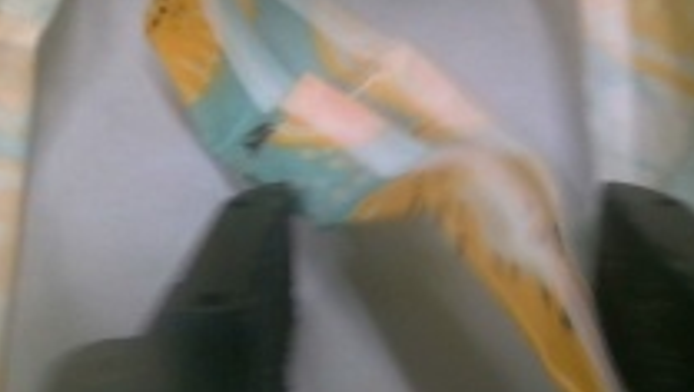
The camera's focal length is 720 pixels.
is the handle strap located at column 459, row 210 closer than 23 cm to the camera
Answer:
Yes.
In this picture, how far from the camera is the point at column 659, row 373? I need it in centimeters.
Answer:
It's 7.9 cm away.
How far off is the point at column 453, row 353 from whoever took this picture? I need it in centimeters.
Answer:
Around 9.6 cm.
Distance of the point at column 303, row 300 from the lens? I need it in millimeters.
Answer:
It's about 100 mm away.
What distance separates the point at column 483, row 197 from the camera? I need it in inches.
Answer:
Its depth is about 3.6 in.
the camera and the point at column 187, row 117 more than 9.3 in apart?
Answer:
No.
